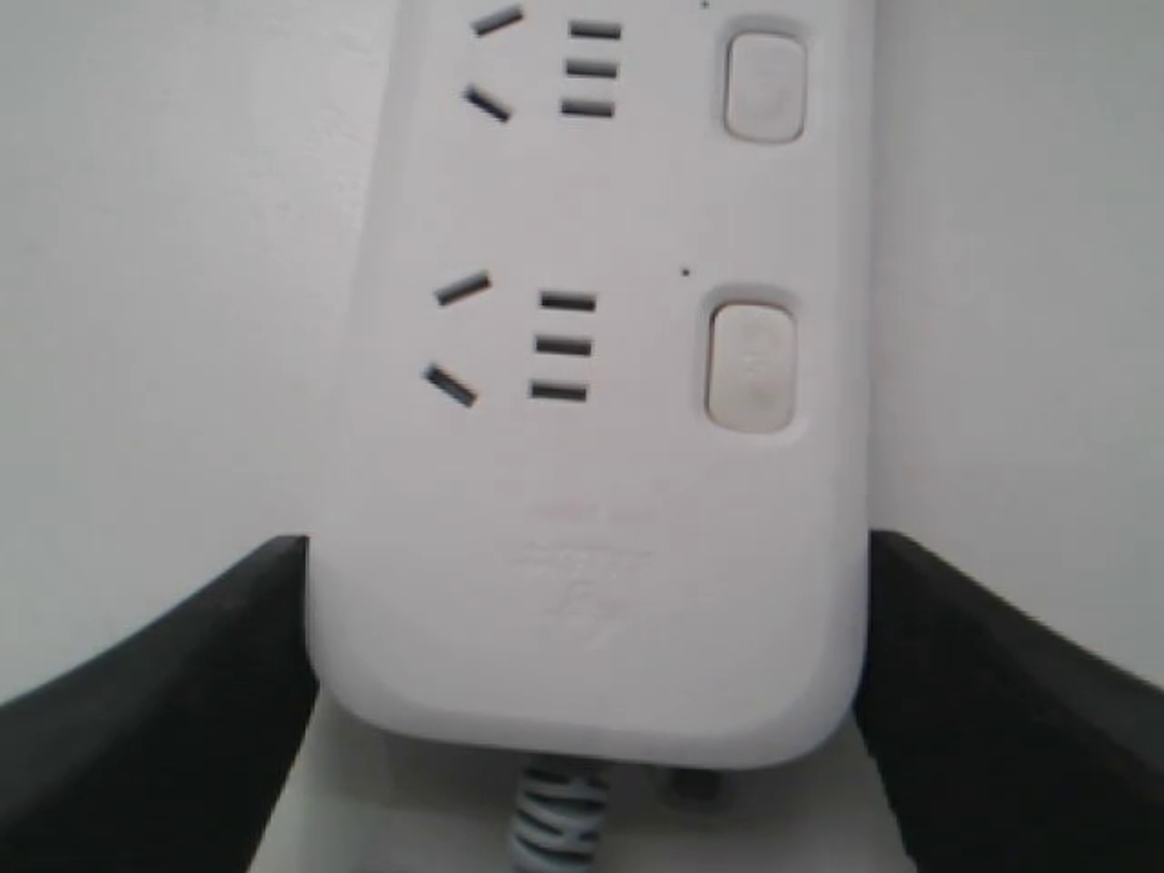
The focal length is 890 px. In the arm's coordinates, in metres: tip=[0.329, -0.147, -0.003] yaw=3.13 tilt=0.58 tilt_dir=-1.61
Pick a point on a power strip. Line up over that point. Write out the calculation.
Power strip: pixel (592, 531)
Going straight down, the gripper lands at: (591, 634)
Gap right in the picture ≈ 0.000 m
Gap up in the picture ≈ 0.013 m
Picture right, in the arm's axes = (cos(yaw), sin(yaw)) = (cos(3.13), sin(3.13)) = (-1.000, 0.012)
Picture up, in the arm's axes = (-sin(yaw), cos(yaw)) = (-0.012, -1.000)
Move = gap right × picture right + gap up × picture up = 0.000 × (-1.000, 0.012) + 0.013 × (-0.012, -1.000) = (0.000, -0.013) m
New position = tip + move = (0.329, -0.147) + (0.000, -0.013) = (0.329, -0.160) m
Distance to move = √(0.000² + (-0.013)²) = 0.013 m
Lined up before the move (within 0.02 m)? 0.013 < 0.02, so yes
